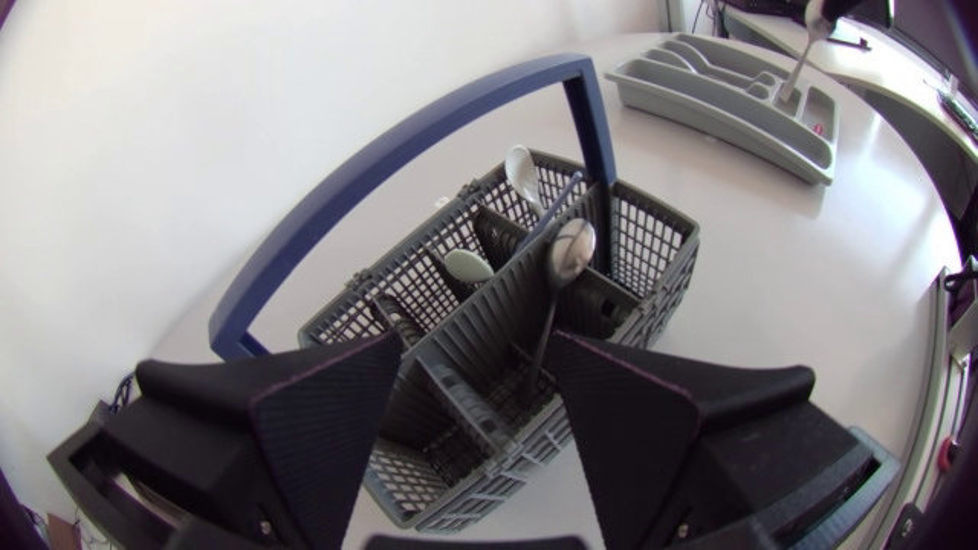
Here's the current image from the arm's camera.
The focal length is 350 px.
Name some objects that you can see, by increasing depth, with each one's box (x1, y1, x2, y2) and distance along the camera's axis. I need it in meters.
- metal spoon: [518, 218, 596, 406]; 0.188 m
- grey cutlery basket: [300, 151, 698, 533]; 0.226 m
- metal spoon: [504, 145, 546, 218]; 0.247 m

